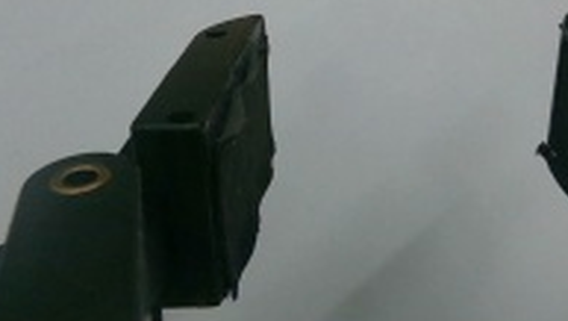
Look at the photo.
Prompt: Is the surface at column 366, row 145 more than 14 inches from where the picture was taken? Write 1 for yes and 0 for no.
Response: 0

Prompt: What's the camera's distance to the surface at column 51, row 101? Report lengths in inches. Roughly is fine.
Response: About 7 inches.

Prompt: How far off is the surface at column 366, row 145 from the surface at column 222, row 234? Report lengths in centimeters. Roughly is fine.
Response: 7 centimeters or so.

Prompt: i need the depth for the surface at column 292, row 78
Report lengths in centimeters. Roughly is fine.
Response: The camera is 16 centimeters from the surface at column 292, row 78.

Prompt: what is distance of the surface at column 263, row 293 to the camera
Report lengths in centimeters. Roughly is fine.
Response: It's roughly 14 centimeters from the lens.

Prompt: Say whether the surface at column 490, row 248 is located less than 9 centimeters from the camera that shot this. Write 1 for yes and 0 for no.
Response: 0

